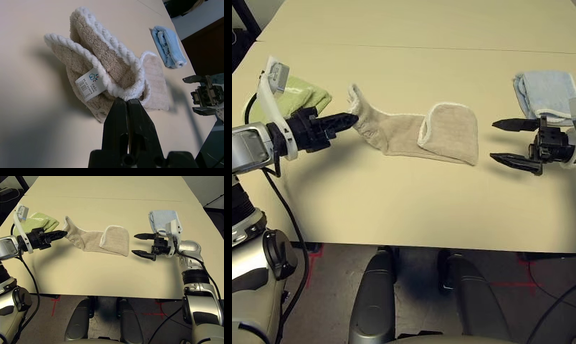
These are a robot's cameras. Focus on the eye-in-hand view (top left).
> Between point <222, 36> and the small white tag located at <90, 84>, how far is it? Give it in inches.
That's roughly 72.1 inches.
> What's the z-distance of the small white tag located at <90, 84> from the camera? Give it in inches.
Roughly 5.2 inches from the viewpoint.
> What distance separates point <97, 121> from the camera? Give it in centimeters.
The depth is 22.3 centimeters.
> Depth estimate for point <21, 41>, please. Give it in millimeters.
The camera is 188 millimeters from point <21, 41>.
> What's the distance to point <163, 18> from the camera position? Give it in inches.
Approximately 27.1 inches.
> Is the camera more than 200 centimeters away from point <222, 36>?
no
